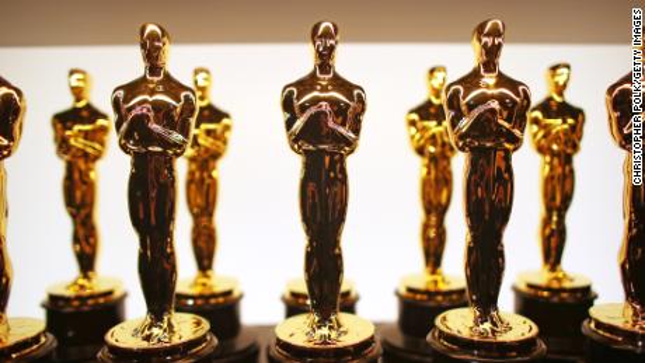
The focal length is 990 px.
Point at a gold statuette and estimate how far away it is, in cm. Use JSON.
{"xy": [558, 184], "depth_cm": 116.7}
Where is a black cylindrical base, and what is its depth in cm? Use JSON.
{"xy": [219, 317], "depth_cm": 113.8}
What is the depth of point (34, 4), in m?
1.138
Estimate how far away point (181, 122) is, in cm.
98.5
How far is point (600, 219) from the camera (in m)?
1.385
